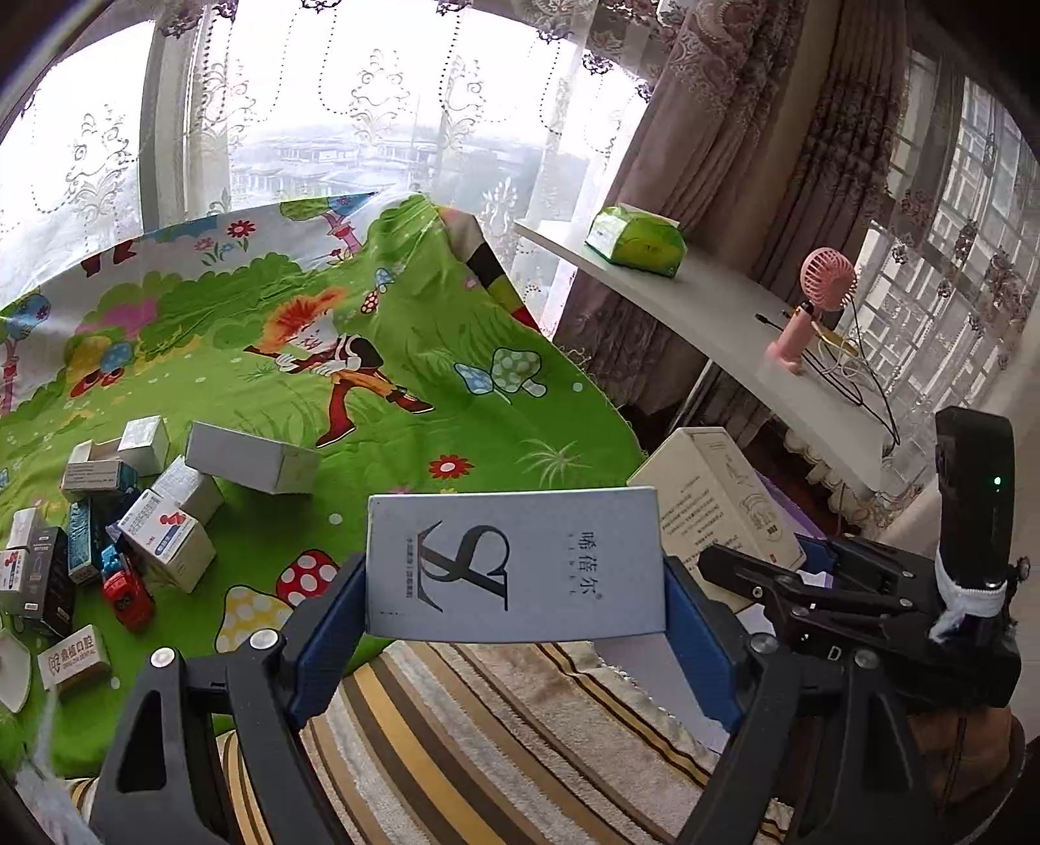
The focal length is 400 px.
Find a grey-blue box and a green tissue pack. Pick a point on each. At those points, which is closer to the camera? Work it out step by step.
Grey-blue box: pixel (517, 562), depth ≈ 10.2 cm
Green tissue pack: pixel (634, 240), depth ≈ 51.5 cm
Compare the depths: 10.2 < 51.5
Closer to the camera: grey-blue box
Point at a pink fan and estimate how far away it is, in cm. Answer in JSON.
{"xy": [816, 305], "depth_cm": 40.3}
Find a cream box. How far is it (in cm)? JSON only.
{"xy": [715, 504], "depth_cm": 17.4}
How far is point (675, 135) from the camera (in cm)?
61.0
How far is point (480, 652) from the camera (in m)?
0.182
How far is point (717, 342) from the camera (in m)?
0.433
